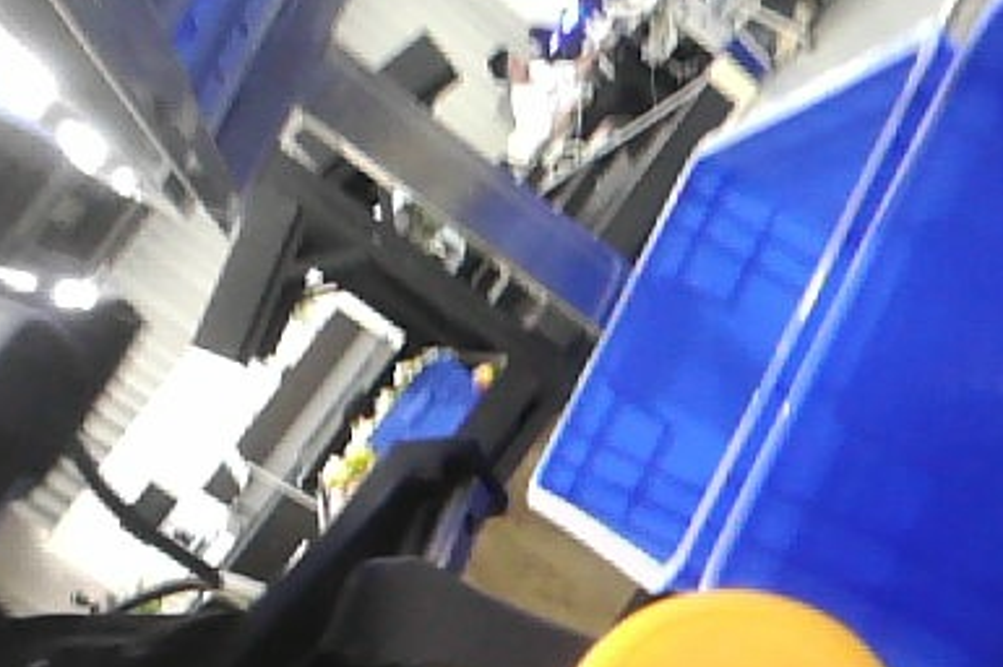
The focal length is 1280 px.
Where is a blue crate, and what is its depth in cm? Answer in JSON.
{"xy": [730, 285], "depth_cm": 104.1}
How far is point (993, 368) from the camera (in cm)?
60.2
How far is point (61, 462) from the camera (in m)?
0.193
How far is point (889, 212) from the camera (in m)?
0.584
